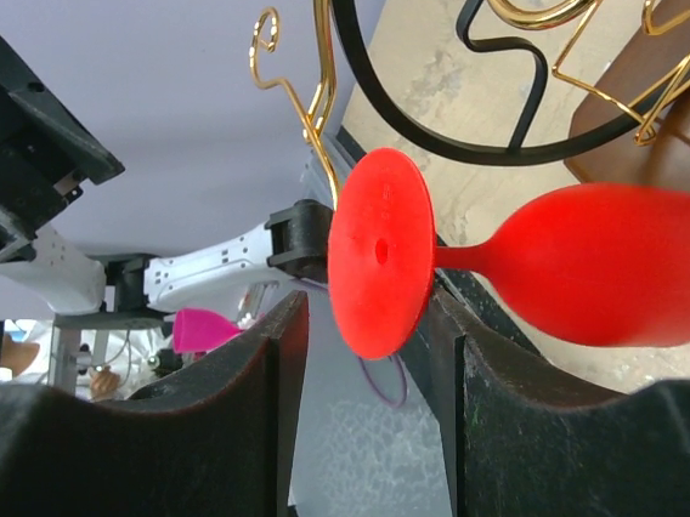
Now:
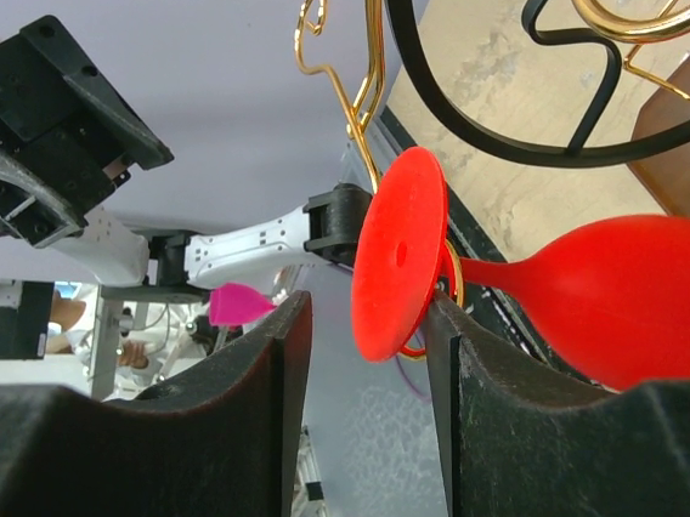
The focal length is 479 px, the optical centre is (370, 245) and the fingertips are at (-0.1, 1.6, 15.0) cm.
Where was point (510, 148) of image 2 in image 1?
[460, 150]
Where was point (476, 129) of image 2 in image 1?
[428, 134]
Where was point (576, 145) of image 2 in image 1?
[515, 143]
